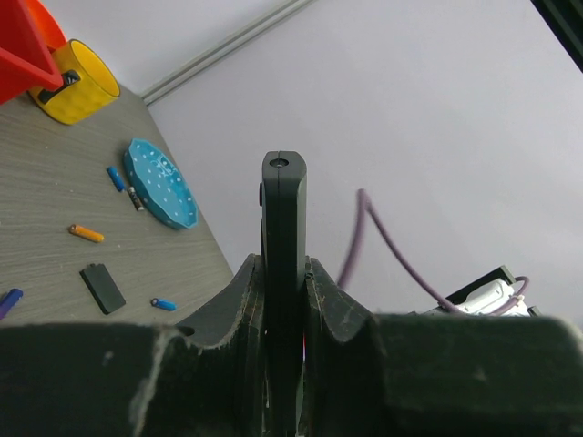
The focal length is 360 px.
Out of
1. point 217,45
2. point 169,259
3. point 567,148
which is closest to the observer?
point 169,259

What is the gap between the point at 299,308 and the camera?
0.106 m

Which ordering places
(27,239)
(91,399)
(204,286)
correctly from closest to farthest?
(91,399)
(27,239)
(204,286)

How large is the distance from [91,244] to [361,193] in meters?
0.590

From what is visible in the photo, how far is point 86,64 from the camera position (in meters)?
0.501

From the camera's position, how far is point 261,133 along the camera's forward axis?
35.02 inches

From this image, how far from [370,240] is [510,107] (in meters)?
0.445

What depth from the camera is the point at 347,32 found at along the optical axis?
0.882m

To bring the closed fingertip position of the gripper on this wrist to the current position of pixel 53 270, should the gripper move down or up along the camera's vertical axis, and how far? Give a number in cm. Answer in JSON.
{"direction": "down", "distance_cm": 3.2}

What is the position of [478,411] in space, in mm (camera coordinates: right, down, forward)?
(15, 16, 29)

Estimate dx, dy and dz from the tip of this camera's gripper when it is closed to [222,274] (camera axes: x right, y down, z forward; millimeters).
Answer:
(-148, 99, 630)

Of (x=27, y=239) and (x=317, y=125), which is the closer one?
(x=27, y=239)

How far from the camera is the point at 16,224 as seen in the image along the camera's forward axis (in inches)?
13.48

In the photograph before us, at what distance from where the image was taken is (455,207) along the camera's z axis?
81.6 centimetres

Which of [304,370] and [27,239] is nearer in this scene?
[304,370]

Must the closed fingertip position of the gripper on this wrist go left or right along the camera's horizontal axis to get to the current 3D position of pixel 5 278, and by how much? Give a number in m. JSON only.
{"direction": "left", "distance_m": 0.242}

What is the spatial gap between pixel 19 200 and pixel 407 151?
0.744 meters

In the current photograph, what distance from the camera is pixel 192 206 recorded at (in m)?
0.754

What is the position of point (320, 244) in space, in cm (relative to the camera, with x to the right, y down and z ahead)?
(6.6, 5.7, 84.8)

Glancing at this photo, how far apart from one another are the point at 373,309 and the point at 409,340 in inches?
32.69

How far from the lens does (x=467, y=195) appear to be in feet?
2.673

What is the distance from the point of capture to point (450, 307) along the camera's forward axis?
45.1cm

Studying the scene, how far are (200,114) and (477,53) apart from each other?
0.688 meters

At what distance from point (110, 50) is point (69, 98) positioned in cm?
34.4

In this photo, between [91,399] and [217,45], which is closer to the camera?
[91,399]

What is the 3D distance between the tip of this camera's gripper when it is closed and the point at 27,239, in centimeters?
32.1

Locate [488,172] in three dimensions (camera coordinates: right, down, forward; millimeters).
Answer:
(449, -110, 812)
